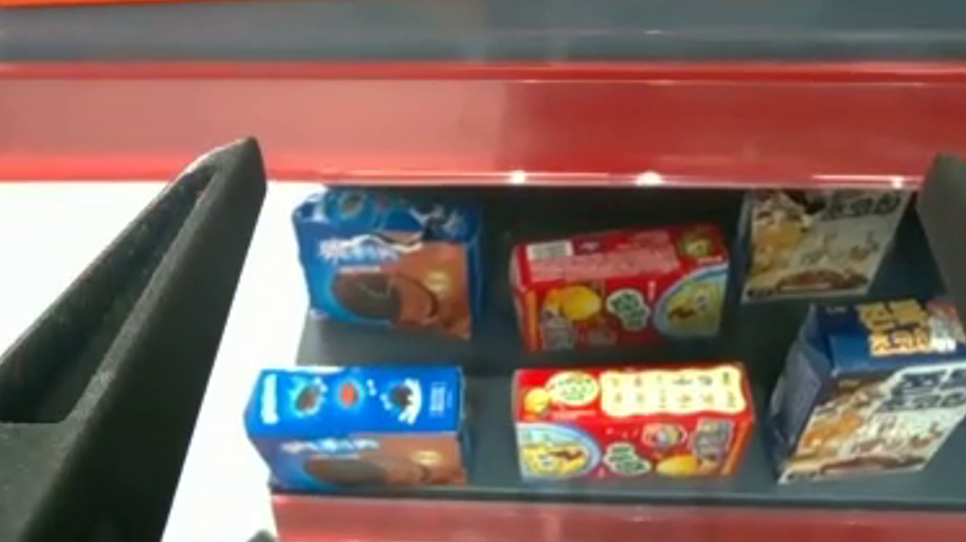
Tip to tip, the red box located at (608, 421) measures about 6 inches.
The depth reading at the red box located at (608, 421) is 21 inches.
